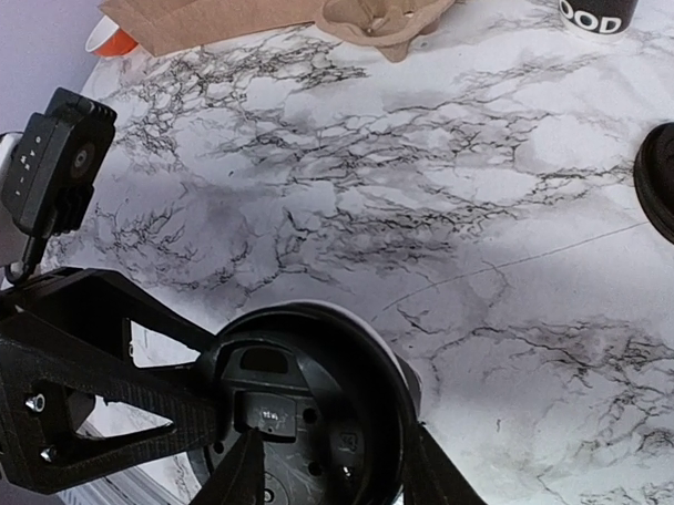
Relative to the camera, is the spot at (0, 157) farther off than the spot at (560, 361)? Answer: no
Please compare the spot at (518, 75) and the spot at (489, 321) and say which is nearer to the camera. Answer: spot at (489, 321)
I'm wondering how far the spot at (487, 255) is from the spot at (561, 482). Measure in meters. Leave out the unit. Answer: 0.15
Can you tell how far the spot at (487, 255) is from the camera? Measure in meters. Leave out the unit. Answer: 0.22
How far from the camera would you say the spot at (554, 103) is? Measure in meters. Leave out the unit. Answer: 0.23
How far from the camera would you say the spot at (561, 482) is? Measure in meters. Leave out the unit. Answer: 0.17
